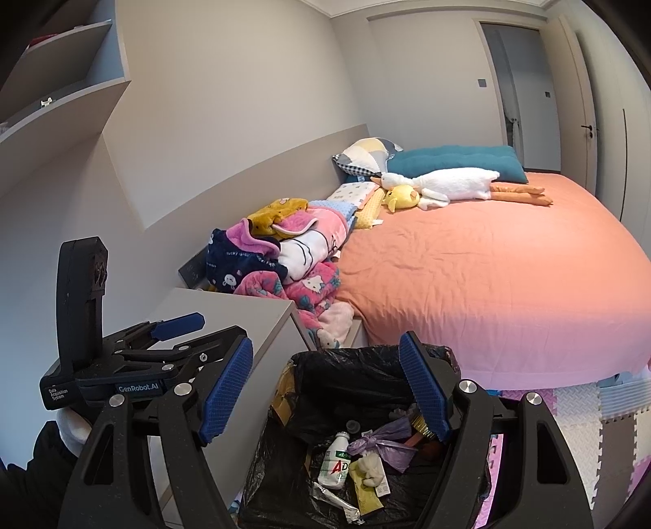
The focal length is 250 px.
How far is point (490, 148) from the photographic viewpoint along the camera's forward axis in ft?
4.710

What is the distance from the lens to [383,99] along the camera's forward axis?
2197mm

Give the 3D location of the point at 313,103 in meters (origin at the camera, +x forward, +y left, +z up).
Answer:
(1.481, 0.093, 1.216)

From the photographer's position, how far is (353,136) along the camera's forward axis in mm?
2091

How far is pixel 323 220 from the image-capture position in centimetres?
102.5

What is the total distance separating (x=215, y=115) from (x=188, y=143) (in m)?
0.205

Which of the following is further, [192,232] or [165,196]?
[192,232]

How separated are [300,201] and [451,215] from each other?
76.5 cm

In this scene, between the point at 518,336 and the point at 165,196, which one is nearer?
the point at 518,336

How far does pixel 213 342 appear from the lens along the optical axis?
14.7 centimetres

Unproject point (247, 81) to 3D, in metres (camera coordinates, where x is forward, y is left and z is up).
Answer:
(0.933, 0.396, 0.974)

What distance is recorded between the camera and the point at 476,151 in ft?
4.774

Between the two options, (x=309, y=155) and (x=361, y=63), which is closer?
(x=309, y=155)

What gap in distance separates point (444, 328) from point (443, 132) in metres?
2.405

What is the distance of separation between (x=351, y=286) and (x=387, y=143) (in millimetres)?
1540

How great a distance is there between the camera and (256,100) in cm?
100.7

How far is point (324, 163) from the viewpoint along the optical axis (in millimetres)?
1606

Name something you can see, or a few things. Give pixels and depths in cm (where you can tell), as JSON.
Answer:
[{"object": "grey bedside cabinet", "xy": [228, 318], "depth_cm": 50.3}, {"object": "yellow wrapper", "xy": [366, 488]}, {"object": "small white bottle", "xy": [336, 468], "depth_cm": 40.5}, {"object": "knotted purple bag", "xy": [383, 442], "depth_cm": 42.8}, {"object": "orange sheet", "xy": [488, 277], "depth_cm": 75.6}, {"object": "black bag", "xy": [366, 374], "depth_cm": 45.8}]
